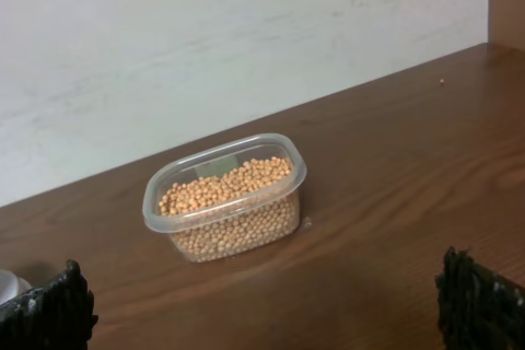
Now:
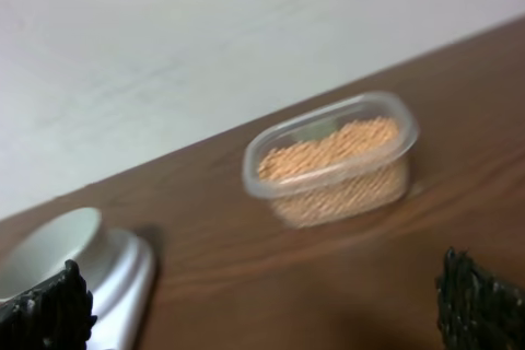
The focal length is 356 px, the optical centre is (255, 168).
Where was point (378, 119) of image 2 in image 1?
[273, 159]
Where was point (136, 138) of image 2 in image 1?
[25, 168]
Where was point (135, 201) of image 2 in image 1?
[19, 239]
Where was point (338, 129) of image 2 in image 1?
[237, 166]
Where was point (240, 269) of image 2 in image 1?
[136, 308]
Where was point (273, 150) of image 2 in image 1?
[174, 185]
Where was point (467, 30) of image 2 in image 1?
[350, 83]
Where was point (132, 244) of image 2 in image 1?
[13, 287]
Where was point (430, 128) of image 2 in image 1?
[319, 167]
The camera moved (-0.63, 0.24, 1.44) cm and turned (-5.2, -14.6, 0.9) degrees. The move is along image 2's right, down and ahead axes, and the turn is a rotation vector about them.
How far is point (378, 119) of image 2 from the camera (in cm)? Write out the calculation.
In image 1: (273, 159)
Lens distortion: small
With the camera's turn undone = (273, 159) rotated by (5.2, 14.6, -0.9) degrees = (367, 124)
Parallax in x = 367 - 378 = -11 px
Pixels from centre = 367 - 255 = 112 px
Depth = (focal length * move right - pixels from centre * move ahead) / parallax = (356 * (-0.63) - 112 * 1.44) / (-11) = (-224.28 - 161.28) / (-11) = -385.56 / (-11) = 35.1 cm
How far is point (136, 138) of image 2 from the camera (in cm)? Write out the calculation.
In image 1: (25, 168)
Lens distortion: small
With the camera's turn undone = (25, 168) rotated by (5.2, 14.6, -0.9) degrees = (137, 140)
Parallax in y = 140 - 138 = 2 px, too small to triangulate
Estimated depth: about 64.6 cm
